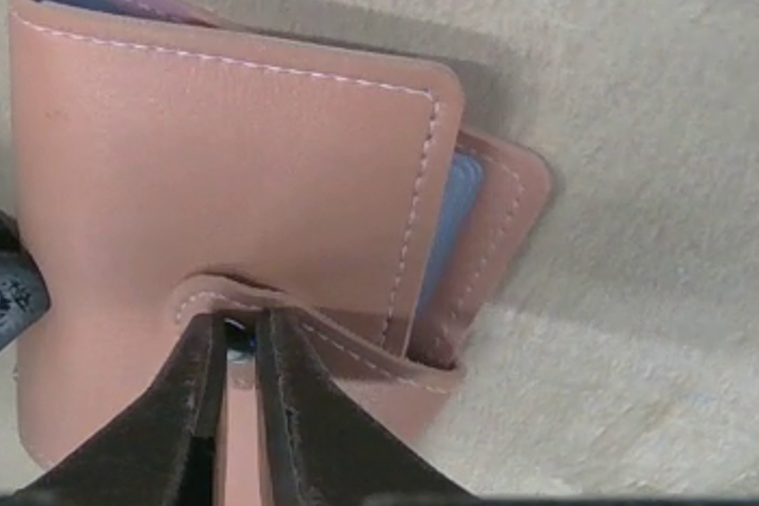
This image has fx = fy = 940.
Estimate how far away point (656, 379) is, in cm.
13.9
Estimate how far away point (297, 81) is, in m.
0.119
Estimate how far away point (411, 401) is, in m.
0.147
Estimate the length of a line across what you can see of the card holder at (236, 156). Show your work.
Real span ≈ 7.9 cm
Opposite edges: (18, 214), (543, 202)
Span in pixels = √((543 - 18)² + (214 - 202)²) = 525 px
